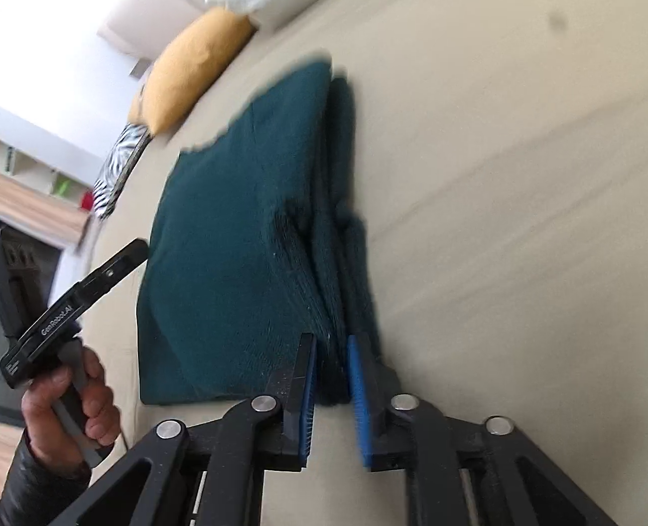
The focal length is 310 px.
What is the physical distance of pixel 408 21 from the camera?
0.675 feet

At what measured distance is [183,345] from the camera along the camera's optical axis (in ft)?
0.65

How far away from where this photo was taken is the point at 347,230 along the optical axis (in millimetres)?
153

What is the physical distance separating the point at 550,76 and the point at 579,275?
0.12 metres

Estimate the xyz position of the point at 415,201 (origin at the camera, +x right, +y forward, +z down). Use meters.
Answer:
(0.044, 0.145, -0.030)

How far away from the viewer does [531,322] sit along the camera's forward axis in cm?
9.4

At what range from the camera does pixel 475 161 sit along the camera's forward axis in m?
0.13

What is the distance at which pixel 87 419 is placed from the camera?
207 millimetres

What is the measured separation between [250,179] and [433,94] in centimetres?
13.5

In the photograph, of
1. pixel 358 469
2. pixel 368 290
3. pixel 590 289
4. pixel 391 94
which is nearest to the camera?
pixel 590 289

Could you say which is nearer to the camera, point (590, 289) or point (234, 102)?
point (590, 289)

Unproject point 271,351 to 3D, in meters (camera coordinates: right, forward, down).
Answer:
(-0.027, 0.154, 0.045)

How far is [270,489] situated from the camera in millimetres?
133

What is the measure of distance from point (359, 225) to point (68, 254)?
3.17 meters

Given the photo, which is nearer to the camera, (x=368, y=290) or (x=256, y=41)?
(x=368, y=290)

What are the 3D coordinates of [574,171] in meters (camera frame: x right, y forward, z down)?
(0.107, 0.097, -0.040)

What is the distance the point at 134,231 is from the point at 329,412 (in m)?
0.48

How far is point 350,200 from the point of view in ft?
0.56

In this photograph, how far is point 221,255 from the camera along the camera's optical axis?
0.645 feet

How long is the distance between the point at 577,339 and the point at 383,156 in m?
0.14

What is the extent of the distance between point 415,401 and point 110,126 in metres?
2.58

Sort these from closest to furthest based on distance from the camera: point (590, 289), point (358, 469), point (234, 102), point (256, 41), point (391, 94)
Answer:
point (590, 289)
point (358, 469)
point (391, 94)
point (234, 102)
point (256, 41)

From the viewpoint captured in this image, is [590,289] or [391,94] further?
[391,94]
